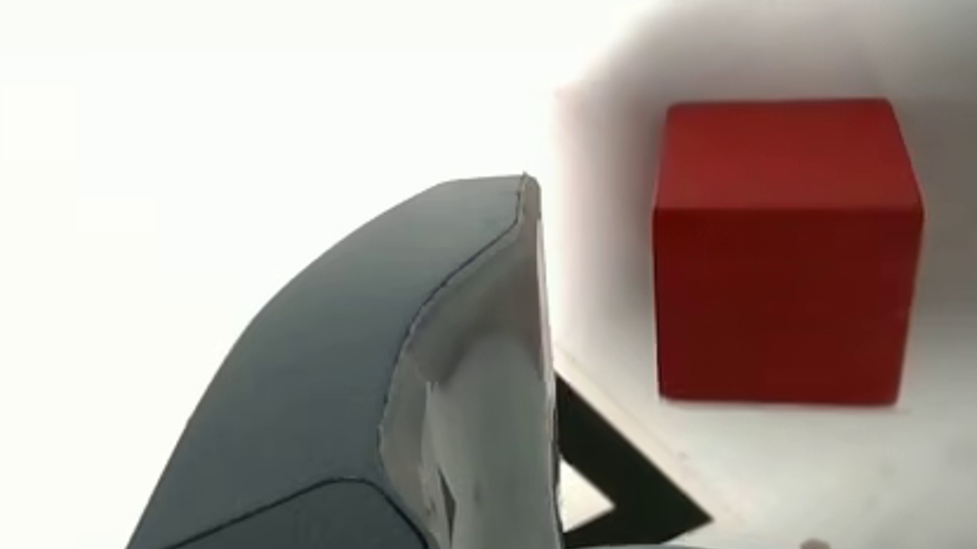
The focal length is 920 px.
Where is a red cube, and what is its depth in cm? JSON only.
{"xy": [787, 248], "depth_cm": 14.2}
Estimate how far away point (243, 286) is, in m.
0.219
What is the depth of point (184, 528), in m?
0.073
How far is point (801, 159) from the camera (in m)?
0.151
